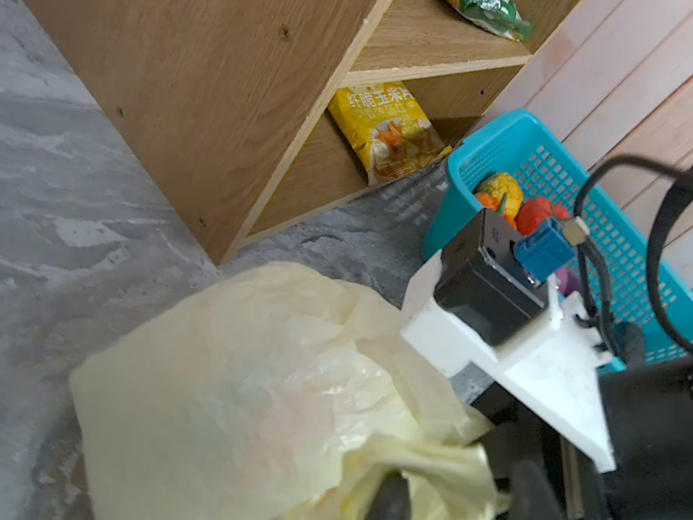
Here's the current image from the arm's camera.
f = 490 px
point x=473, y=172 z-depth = 19.4 inches
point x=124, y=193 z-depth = 14.7 inches
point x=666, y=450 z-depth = 6.4 inches
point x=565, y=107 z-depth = 23.3 inches
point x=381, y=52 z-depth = 11.7 inches
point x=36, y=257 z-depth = 12.9 inches
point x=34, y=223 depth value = 13.2 inches
